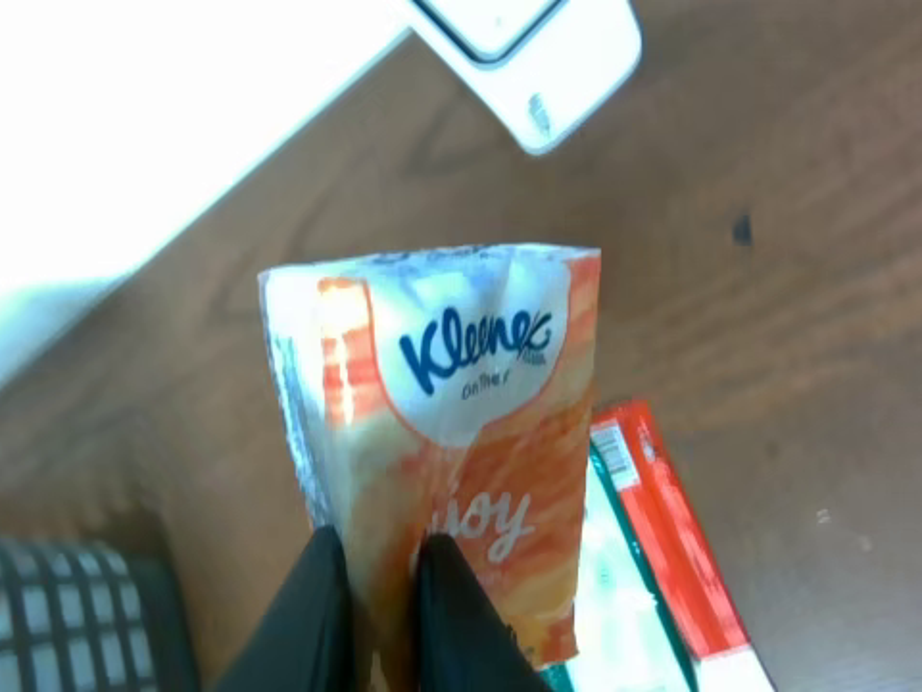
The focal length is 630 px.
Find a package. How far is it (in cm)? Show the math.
Location: (627, 439)
Edge pixels: (653, 565), (705, 542)
Apparent size = √((705 − 653)² + (565 − 542)²) = 57 px
Real size ≈ 2.7 cm
Distance = focal length × real size / apparent size = 630 × 2.7 / 57 = 29.8 cm
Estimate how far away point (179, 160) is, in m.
0.493
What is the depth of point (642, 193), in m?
0.350
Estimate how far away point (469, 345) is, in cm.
8.2
